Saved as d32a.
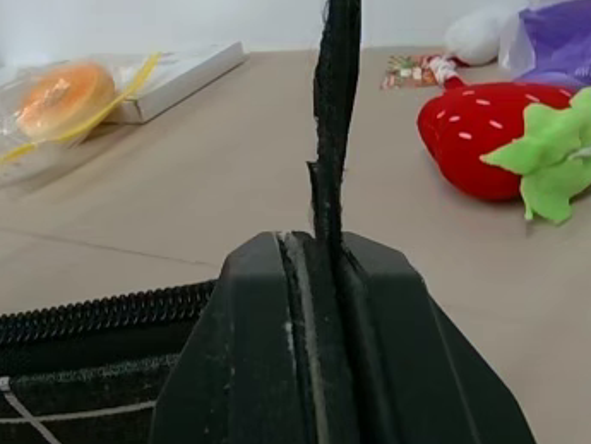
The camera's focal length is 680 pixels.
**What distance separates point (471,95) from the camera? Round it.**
approx. 0.38 m

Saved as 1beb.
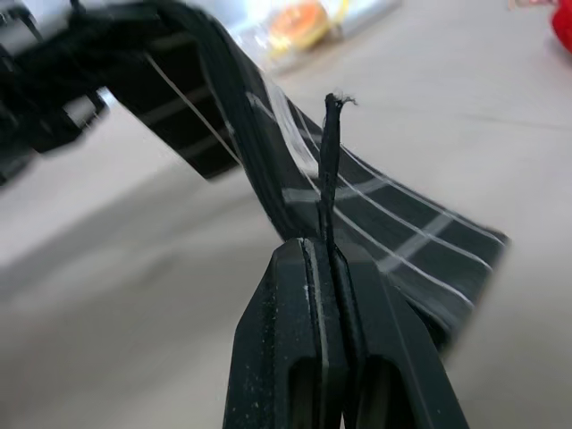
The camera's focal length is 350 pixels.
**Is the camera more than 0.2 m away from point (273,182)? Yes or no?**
no

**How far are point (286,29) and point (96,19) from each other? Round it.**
approx. 0.43 m

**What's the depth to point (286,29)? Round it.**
approx. 0.53 m

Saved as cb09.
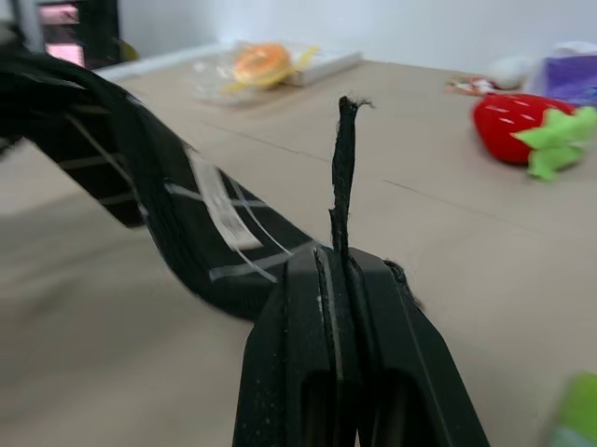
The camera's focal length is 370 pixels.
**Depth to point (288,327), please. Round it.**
approx. 0.06 m

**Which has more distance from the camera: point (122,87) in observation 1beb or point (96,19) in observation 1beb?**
point (122,87) in observation 1beb

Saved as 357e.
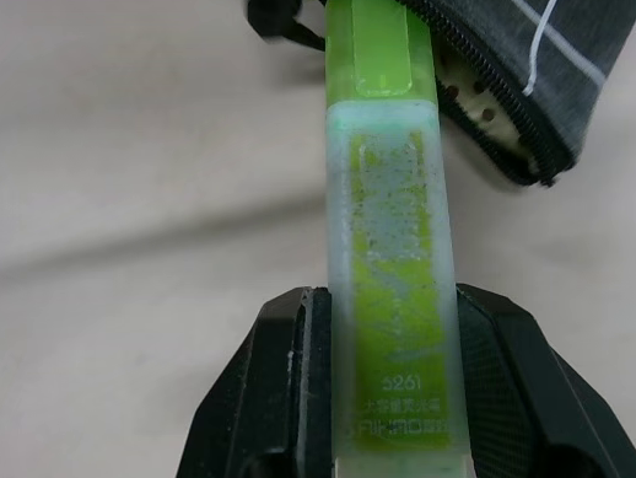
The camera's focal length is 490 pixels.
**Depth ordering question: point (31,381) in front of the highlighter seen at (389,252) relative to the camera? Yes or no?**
no

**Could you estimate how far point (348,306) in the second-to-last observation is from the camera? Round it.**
approx. 0.07 m

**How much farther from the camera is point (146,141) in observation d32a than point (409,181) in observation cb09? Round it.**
0.24 m

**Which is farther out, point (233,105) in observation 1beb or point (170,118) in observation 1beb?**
point (170,118) in observation 1beb

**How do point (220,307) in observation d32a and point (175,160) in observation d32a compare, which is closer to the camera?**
point (220,307) in observation d32a

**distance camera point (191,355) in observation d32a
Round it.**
approx. 0.07 m

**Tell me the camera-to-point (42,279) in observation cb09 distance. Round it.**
approx. 0.25 m

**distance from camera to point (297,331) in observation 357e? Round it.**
approx. 0.07 m

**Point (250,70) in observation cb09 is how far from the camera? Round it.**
approx. 0.56 m

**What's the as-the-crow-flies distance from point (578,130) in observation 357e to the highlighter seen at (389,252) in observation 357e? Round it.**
approx. 0.07 m

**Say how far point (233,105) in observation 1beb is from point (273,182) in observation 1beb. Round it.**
approx. 0.04 m

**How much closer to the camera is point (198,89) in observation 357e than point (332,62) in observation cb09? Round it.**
0.49 m

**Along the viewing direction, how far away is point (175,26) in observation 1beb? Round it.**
approx. 0.15 m

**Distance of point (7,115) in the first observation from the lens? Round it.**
approx. 0.60 m

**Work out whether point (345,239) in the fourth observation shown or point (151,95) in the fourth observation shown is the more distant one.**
point (151,95) in the fourth observation shown

